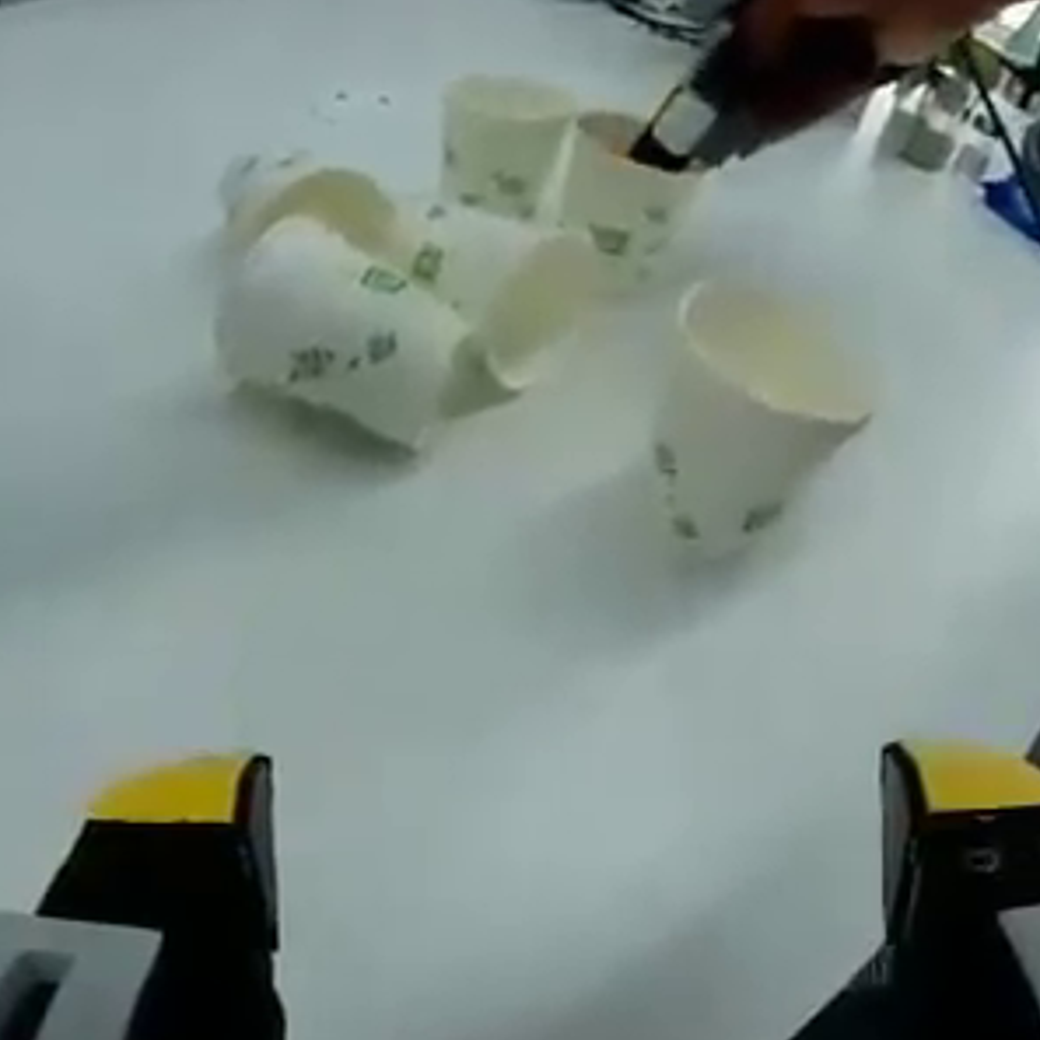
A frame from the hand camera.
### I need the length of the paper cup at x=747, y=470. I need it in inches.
3.4 inches

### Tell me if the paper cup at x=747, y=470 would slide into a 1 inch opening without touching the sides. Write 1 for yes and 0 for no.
0

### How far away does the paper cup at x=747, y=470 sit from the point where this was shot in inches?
9.0 inches

